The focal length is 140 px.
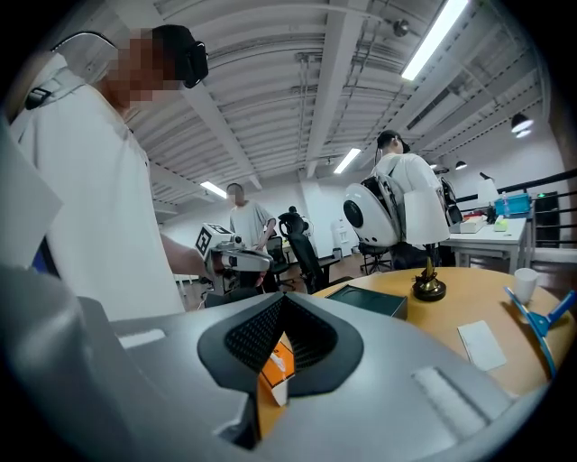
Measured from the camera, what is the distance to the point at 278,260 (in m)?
2.683

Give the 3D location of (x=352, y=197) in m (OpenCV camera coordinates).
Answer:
(0.286, -0.140, 0.578)

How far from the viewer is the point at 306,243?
102.5cm

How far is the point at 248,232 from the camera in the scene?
63.83 inches

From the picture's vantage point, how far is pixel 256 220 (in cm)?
164.9

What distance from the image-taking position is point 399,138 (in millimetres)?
772

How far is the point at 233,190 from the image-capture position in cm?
158.9

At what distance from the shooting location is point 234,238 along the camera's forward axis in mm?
295

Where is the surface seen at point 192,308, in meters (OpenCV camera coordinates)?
(-2.002, 1.660, 2.231)

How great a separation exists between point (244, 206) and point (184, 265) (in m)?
1.440

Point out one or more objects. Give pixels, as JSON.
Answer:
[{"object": "box", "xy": [278, 361]}]

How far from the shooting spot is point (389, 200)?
52.7cm
